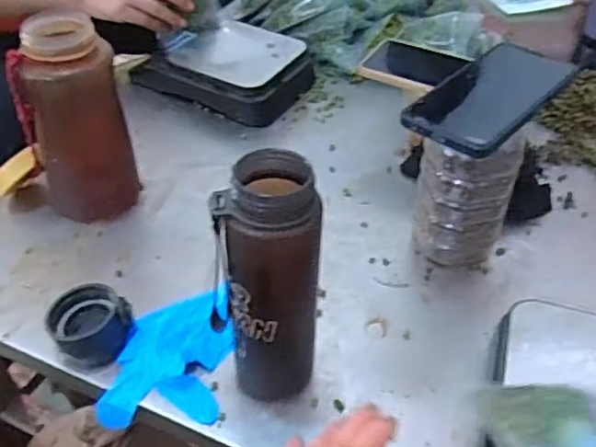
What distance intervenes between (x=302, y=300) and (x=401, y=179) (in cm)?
30.8

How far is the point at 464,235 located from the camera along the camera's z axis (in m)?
0.56

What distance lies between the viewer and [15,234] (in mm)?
628

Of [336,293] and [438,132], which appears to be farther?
[336,293]

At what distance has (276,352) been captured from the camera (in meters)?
0.44

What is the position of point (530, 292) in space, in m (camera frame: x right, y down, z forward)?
(0.214, 0.064, 0.569)

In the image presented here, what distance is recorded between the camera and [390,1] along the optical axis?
0.86 metres

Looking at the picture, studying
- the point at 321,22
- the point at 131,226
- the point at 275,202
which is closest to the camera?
the point at 275,202

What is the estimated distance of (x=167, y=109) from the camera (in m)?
0.79

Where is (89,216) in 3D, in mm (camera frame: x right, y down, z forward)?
(-214, -7, 635)

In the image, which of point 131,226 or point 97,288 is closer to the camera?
point 97,288

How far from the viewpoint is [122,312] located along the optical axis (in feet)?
1.65

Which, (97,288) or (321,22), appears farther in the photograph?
(321,22)

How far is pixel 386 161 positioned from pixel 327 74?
208 millimetres

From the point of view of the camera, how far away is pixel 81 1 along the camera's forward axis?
81.4 centimetres

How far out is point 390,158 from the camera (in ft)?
2.38

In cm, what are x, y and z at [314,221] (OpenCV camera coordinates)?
(1.0, -0.1, 39.1)

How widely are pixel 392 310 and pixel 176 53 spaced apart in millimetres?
486

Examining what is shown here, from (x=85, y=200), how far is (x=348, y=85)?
40.1 centimetres

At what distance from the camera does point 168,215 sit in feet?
2.13

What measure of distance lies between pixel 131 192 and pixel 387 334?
0.31 meters

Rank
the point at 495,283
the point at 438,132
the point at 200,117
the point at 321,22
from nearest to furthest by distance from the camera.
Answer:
the point at 438,132
the point at 495,283
the point at 200,117
the point at 321,22

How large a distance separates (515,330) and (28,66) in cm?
46.1
